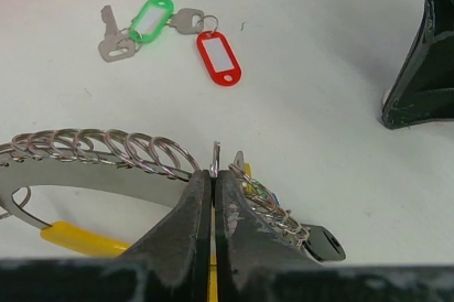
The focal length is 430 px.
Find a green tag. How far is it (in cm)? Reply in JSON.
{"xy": [149, 24], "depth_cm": 31.1}
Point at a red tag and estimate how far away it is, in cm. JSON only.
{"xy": [212, 44], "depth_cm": 30.4}
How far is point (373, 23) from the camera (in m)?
0.326
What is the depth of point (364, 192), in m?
0.257
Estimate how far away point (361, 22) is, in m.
0.326
